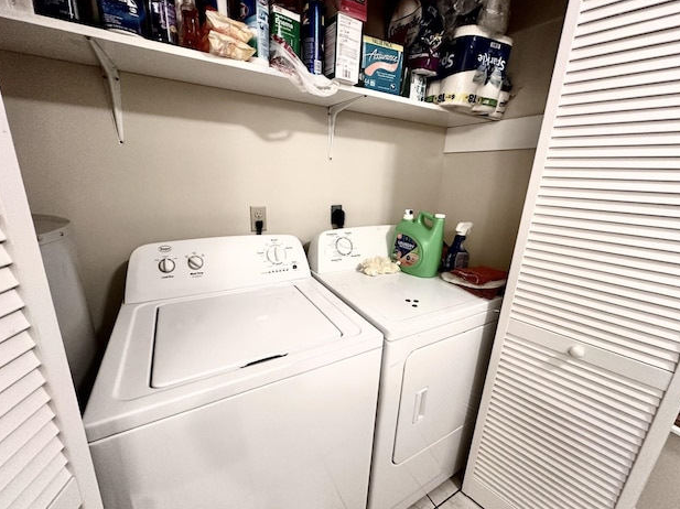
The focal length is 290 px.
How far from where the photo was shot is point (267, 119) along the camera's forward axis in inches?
54.8

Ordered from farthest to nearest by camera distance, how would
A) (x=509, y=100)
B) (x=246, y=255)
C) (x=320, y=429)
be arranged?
1. (x=509, y=100)
2. (x=246, y=255)
3. (x=320, y=429)

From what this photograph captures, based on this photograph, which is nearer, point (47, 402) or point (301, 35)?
point (47, 402)

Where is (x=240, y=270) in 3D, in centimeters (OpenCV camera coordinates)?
(-44, 7, 129)

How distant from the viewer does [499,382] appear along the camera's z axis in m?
1.26

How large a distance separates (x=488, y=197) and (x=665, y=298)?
1.00 metres

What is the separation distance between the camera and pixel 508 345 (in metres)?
1.21

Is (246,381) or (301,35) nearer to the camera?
(246,381)

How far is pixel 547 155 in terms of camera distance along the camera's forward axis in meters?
1.02

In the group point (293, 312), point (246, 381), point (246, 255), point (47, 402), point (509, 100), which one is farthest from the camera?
point (509, 100)

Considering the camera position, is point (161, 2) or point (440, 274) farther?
point (440, 274)

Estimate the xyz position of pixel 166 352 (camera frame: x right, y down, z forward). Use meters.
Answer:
(-0.50, 0.28, 0.85)

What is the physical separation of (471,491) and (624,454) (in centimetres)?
78

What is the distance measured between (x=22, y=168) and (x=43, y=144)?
0.11 meters

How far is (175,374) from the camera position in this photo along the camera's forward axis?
0.76 meters

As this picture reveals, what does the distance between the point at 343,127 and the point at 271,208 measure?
600 mm

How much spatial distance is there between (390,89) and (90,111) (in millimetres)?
1193

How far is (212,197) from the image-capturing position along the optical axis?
1.36m

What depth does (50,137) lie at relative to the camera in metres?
1.05

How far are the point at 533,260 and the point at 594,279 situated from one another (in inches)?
7.3

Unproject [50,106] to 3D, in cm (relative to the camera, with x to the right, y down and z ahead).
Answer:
(-102, -52, 103)

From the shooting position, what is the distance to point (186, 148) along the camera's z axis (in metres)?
1.26

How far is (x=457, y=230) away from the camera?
1.59 m
